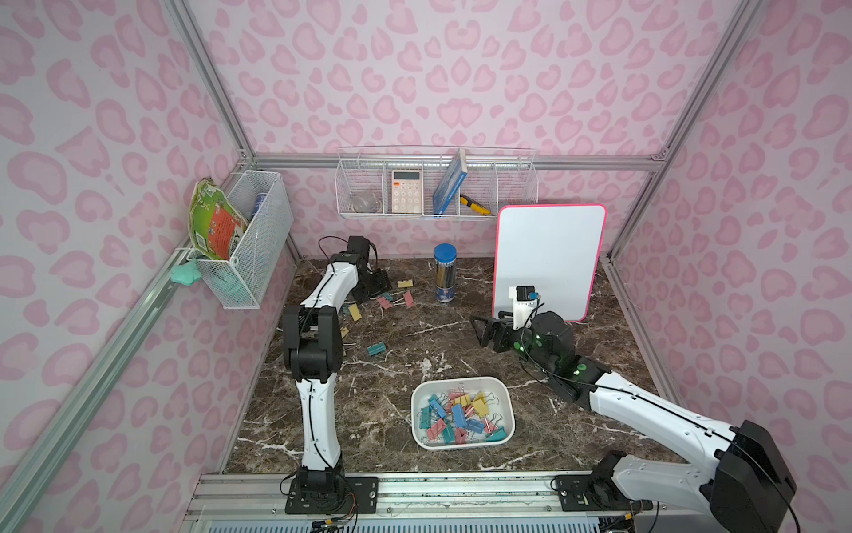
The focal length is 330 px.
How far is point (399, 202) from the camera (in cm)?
97.0
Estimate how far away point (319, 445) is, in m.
0.633
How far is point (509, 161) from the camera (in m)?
0.954
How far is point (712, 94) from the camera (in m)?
0.815
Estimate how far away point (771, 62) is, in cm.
69.0
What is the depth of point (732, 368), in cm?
78.7
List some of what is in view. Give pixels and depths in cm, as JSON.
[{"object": "blue binder clip in tray", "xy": [438, 408], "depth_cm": 85.0}, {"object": "teal binder clip in tray", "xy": [426, 412], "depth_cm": 85.2}, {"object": "green red snack bag", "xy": [214, 219], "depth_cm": 74.5}, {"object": "white storage tray", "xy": [447, 412], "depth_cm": 83.4}, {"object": "teal binder clip under yellow", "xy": [379, 348], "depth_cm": 97.5}, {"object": "blue book", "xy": [456, 175], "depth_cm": 87.9}]
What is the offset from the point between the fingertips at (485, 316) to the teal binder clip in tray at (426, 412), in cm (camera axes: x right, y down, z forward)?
-14.2, 25.4, 6.8
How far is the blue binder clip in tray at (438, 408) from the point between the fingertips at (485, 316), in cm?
27.5
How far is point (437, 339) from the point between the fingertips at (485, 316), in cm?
27.0
